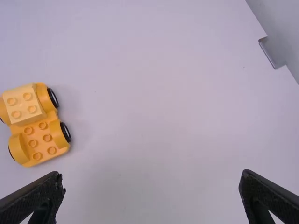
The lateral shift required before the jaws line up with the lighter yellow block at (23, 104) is 14.0 centimeters left.
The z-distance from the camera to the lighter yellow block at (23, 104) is 19.9 centimeters.
